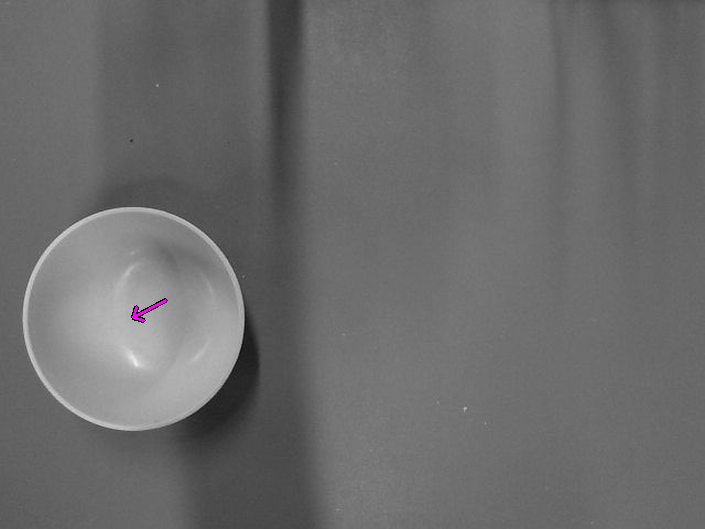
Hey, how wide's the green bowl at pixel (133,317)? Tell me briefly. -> Looks like 136mm.
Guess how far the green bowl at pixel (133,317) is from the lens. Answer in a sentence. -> The depth is 362mm.
